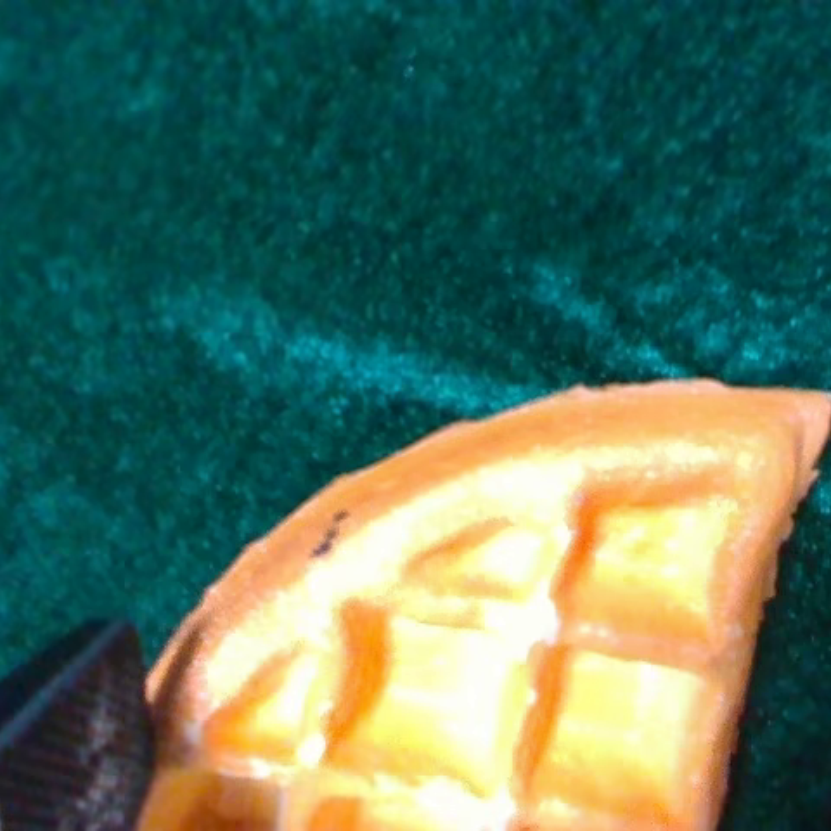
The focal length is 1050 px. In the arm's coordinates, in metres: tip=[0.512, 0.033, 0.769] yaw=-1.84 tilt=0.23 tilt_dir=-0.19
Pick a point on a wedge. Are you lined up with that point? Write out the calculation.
Wedge: at (530, 606)
Where the gripper would land: (537, 679)
Error right in the picture: about -0.001 m
Error up in the picture: about 0.009 m
Picture right, in the arm's axes = (cos(yaw), sin(yaw)) = (cos(-1.84), sin(-1.84)) = (-0.266, -0.964)
Picture up, in the arm's axes = (-sin(yaw), cos(yaw)) = (0.964, -0.266)
Move = error right * picture right + error up * picture up = -0.001 * (-0.266, -0.964) + 0.009 * (0.964, -0.266) = (0.009, -0.001) m
New position = tip + move = (0.512, 0.033) + (0.009, -0.001) = (0.521, 0.032) m
Distance to move = sqrt(0.009^2 + (-0.001)^2) = 0.009 m
Lined up (within 0.02 m)? 0.009 < 0.02, so yes
